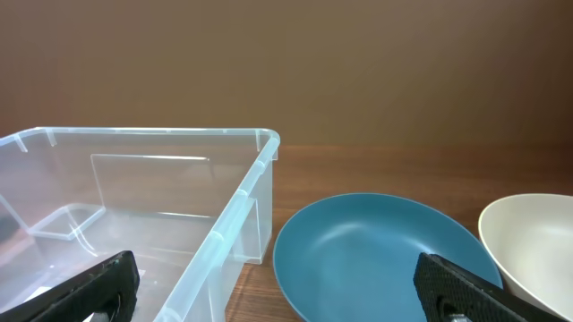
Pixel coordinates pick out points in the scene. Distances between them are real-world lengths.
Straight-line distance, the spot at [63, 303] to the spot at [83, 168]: 446 millimeters.
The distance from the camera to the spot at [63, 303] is 62 millimeters.
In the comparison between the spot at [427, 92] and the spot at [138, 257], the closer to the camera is the spot at [138, 257].
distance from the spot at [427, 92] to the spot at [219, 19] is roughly 418 millimeters
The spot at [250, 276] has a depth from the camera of 322 millimeters.
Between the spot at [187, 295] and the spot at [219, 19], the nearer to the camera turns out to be the spot at [187, 295].
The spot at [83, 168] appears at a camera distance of 431 millimeters.
